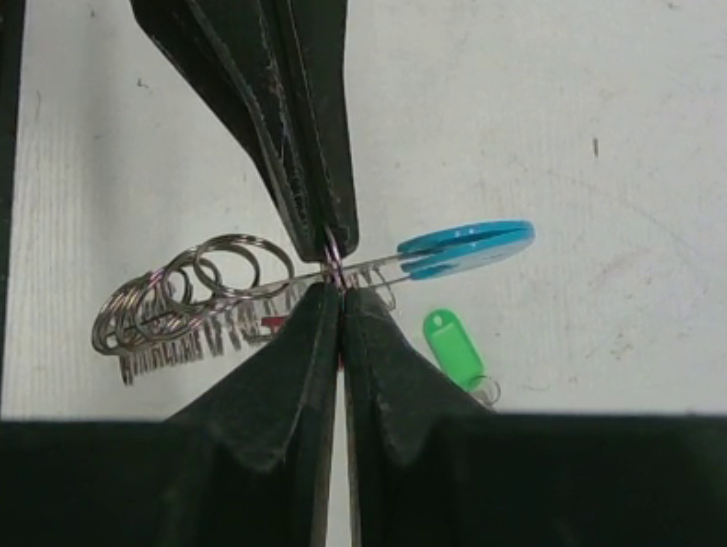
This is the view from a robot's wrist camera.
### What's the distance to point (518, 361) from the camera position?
43.0 centimetres

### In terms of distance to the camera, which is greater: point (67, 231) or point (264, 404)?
point (67, 231)

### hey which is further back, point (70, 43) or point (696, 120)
point (696, 120)

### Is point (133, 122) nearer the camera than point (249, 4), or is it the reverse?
point (249, 4)

